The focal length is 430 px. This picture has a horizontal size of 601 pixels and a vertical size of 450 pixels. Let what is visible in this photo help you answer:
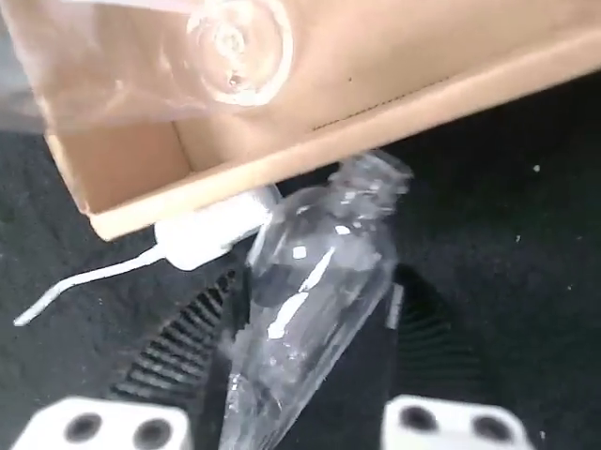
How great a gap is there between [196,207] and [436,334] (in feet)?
0.213

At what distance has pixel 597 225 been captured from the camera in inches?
4.73

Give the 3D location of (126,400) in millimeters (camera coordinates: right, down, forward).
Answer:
(-32, 35, 82)

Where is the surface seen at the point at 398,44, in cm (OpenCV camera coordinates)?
(3.0, -5.0, 12.3)

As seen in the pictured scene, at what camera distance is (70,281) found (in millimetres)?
210

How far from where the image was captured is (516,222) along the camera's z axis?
12.8 centimetres

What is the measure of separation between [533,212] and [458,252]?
0.080ft

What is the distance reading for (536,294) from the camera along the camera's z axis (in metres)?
0.132

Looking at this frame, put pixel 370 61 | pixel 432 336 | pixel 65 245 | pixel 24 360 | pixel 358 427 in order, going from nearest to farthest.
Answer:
1. pixel 432 336
2. pixel 370 61
3. pixel 358 427
4. pixel 65 245
5. pixel 24 360

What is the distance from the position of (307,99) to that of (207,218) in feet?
0.180

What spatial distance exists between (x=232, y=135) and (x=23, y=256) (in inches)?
5.62

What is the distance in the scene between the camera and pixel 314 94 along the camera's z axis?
0.449 feet

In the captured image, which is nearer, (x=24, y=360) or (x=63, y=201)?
(x=63, y=201)

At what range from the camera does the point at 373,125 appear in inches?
3.26

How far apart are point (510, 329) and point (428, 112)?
9.4 cm

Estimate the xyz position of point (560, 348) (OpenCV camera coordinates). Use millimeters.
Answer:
(84, 41, 135)

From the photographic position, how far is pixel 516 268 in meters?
0.132

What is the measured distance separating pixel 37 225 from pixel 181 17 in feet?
0.428

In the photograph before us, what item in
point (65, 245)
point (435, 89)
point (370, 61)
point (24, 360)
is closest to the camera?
point (435, 89)

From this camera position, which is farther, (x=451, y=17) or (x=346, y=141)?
(x=451, y=17)

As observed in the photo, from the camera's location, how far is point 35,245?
0.212m

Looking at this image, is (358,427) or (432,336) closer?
(432,336)

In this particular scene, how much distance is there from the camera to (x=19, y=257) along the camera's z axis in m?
0.220
